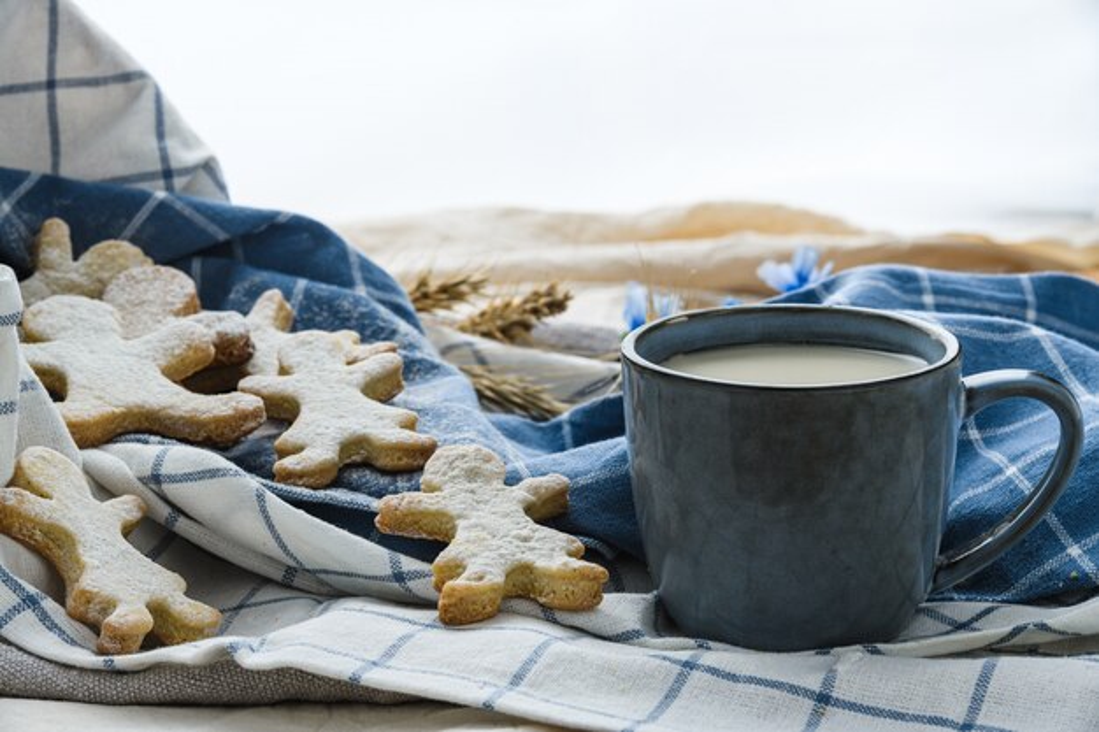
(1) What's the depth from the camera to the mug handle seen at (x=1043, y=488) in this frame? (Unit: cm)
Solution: 58.4 centimetres
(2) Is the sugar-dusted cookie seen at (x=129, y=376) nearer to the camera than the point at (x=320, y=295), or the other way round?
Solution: The sugar-dusted cookie seen at (x=129, y=376)
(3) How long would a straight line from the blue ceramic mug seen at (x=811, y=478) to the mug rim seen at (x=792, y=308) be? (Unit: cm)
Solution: 7.1 centimetres
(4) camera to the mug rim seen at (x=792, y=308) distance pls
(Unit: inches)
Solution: 24.1 inches
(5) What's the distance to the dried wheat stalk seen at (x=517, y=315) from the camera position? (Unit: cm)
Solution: 86.9 centimetres
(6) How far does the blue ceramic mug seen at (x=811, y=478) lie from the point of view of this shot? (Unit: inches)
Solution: 21.8 inches
